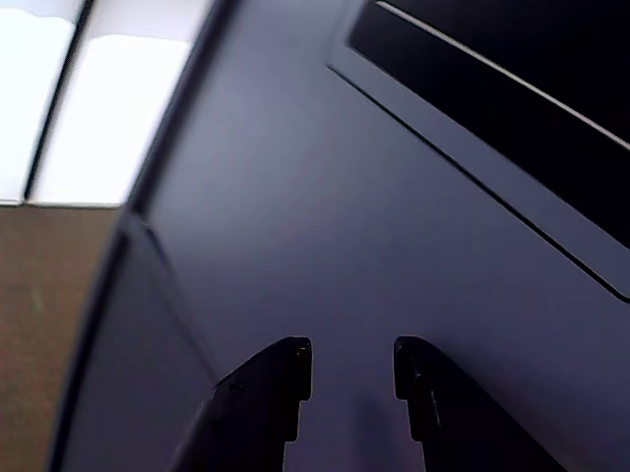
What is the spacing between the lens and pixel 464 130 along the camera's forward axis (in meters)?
0.137

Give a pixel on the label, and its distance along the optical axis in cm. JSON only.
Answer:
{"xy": [511, 59], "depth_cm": 12.8}

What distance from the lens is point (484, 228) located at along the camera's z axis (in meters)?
0.129

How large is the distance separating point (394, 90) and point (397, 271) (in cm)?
4.5

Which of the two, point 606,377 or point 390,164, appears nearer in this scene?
point 606,377

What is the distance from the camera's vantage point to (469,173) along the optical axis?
0.443 ft

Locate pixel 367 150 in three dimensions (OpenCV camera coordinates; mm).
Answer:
(8, -21, 166)

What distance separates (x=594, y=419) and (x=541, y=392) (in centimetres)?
1.1

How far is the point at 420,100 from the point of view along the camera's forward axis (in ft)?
0.493

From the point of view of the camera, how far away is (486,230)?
0.422 ft

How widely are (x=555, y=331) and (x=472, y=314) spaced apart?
20 millimetres

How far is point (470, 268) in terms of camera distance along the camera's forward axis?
131 mm

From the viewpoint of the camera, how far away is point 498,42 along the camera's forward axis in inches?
5.20

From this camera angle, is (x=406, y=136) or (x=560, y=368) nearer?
(x=560, y=368)

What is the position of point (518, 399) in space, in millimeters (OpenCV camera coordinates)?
(33, 31, 117)

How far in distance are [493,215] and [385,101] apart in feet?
0.161

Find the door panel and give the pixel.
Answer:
(295, 197)

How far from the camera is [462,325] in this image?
5.16 inches
